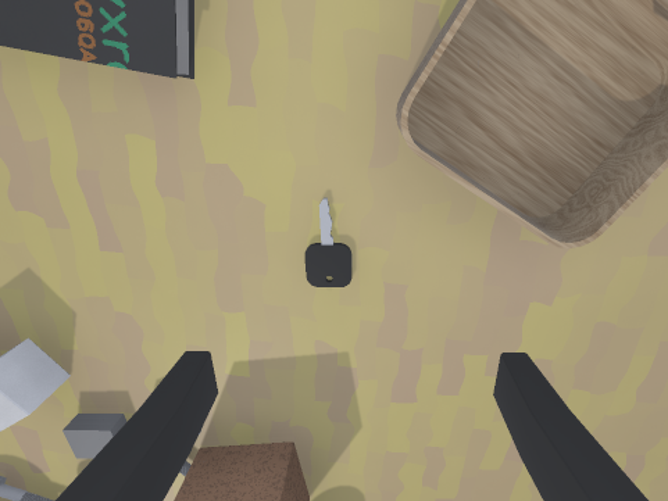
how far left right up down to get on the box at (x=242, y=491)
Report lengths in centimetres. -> left: 6.9 centimetres and down: 14.5 centimetres
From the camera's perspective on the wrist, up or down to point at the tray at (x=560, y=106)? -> up
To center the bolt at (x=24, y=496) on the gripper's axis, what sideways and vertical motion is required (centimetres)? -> left: 24.7 centimetres and down: 20.0 centimetres
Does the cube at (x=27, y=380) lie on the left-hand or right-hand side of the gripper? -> left
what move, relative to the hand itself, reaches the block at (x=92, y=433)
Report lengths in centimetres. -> left: 16.9 centimetres, down: 12.5 centimetres and forward: 9.0 centimetres
